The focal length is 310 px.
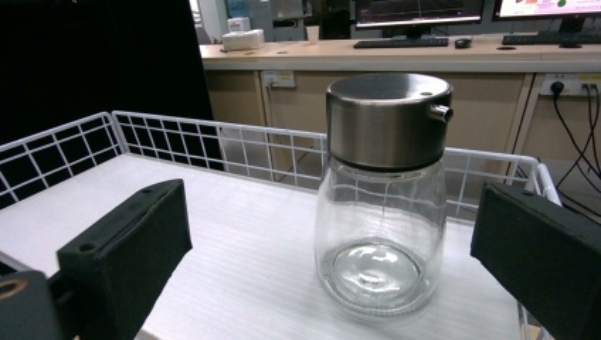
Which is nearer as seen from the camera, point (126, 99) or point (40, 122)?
point (40, 122)

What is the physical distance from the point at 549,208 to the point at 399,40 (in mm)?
1656

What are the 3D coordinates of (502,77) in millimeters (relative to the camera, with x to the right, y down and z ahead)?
(773, -355, 1168)

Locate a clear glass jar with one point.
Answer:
[382,216]

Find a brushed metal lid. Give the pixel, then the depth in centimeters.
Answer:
(386, 121), 11.0 centimeters

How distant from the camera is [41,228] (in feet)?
0.794

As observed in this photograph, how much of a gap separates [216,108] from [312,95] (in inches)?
25.24

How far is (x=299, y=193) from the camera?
25.8 cm

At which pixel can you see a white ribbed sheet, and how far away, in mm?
(234, 234), 218 mm

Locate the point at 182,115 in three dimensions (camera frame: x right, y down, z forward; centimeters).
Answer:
(-52.8, -24.4, 137.7)

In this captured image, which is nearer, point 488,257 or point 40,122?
point 488,257

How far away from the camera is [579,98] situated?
109.5cm

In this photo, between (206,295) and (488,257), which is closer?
(488,257)

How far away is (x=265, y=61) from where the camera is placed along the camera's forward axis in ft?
5.024

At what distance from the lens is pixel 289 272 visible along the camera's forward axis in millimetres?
182

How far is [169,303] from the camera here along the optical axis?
0.168 m

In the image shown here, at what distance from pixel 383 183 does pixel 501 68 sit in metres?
1.298

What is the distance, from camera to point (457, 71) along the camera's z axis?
47.97 inches

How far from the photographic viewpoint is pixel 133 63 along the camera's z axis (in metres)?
1.306

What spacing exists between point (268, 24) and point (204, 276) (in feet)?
15.912
